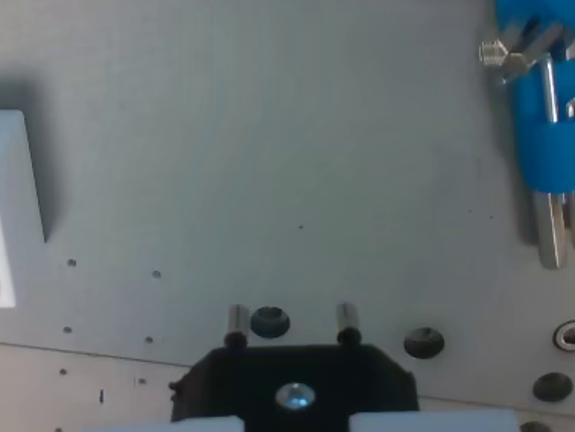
### camera to the surface at (304, 266) distance pls
15.3 in

### How do the surface at (454, 96) and the surface at (55, 336) compare, which is closer to the camera?
the surface at (454, 96)

### Depth estimate for the surface at (154, 224), please.
14.9 in

### Compute the norm of the vector from the surface at (55, 336) to the surface at (315, 128).
6.0 in

